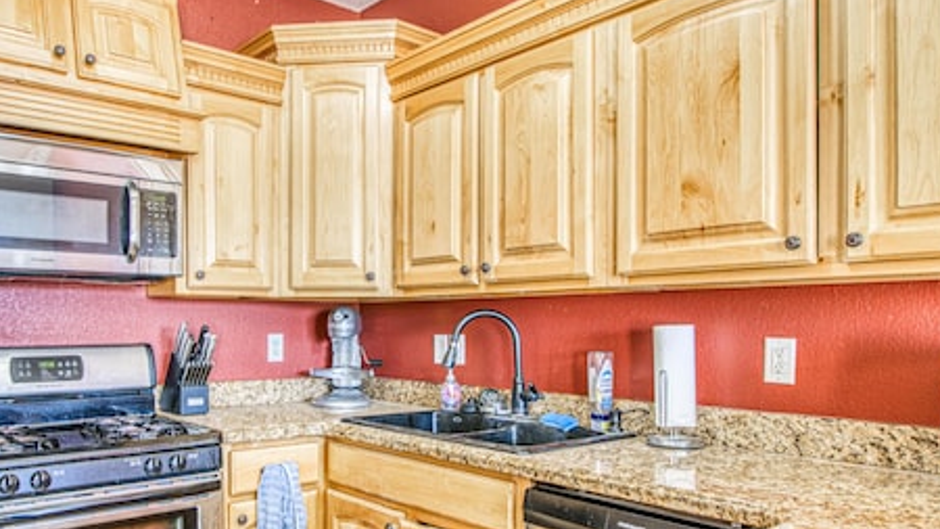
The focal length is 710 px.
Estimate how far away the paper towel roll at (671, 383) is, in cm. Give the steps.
Endpoints: (673, 323), (675, 430)
Physical size: about 28.2 cm
Apparent size = sqrt((675 - 673)^2 + (430 - 323)^2) = 107 px
Distance from the camera = focal length * physical size / apparent size = 710 * 28.2 / 107 = 187.1 cm
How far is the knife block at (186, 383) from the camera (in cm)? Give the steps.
Endpoints: (190, 353), (190, 415)
Physical size: about 22.6 cm
Apparent size = 415 - 353 = 62 px
Distance from the camera = focal length * physical size / apparent size = 710 * 22.6 / 62 = 258.8 cm
